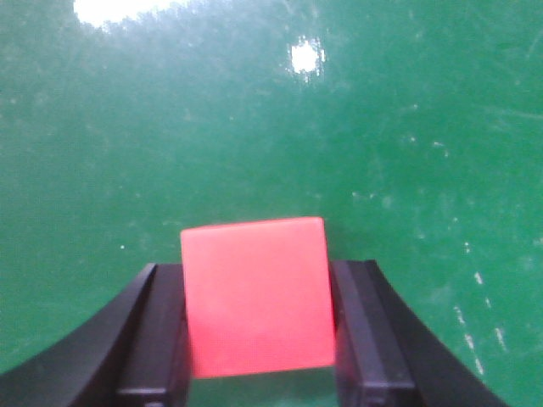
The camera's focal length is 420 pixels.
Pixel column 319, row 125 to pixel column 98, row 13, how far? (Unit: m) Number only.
0.086

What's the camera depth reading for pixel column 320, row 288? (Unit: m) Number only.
0.103

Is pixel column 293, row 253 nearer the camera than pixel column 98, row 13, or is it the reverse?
pixel column 293, row 253

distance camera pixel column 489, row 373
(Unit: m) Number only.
0.140

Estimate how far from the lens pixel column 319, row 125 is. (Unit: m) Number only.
0.145

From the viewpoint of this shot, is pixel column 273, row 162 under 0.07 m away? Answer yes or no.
no

